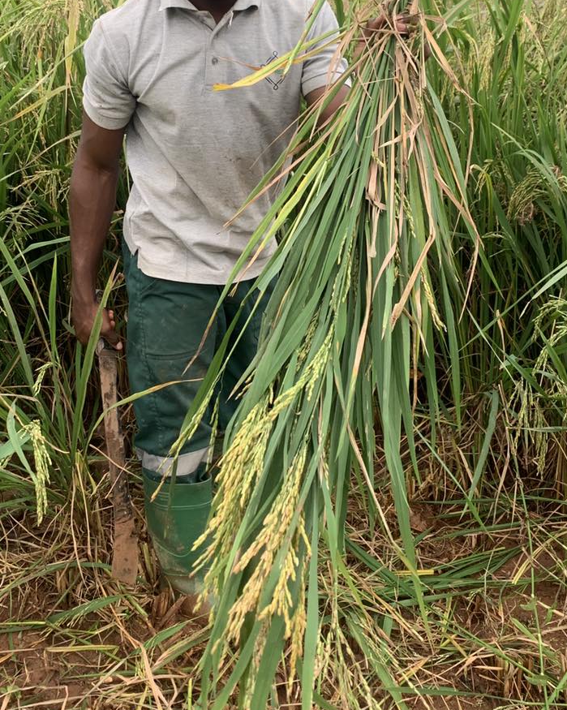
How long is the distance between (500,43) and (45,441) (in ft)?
4.64

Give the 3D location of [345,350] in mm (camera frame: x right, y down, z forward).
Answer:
(89, -6, 1110)

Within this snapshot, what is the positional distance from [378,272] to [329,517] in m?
0.34

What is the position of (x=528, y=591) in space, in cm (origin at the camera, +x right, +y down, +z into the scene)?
(56, 54, 178)

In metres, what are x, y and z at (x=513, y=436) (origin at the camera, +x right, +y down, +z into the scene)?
(0.58, 0.21, 1.94)

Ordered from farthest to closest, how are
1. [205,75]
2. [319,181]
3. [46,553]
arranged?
[46,553] > [205,75] > [319,181]

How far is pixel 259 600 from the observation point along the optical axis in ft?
3.28

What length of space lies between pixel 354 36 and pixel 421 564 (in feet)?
4.04

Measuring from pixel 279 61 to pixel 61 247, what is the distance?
1007 millimetres

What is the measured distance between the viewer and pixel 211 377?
1.27m

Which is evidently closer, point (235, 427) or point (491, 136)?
point (235, 427)

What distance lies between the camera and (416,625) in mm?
1696

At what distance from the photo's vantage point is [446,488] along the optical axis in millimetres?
1987

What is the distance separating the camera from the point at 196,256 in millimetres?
1645

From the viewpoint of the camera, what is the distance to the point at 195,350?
174cm

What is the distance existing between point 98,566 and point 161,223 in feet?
2.68

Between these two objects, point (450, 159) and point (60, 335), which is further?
point (60, 335)

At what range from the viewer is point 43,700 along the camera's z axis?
1.60 m

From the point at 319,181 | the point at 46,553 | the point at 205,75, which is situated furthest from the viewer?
the point at 46,553

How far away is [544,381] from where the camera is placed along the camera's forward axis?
1.89 metres

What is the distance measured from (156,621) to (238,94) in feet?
3.84

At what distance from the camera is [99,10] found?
6.84 ft
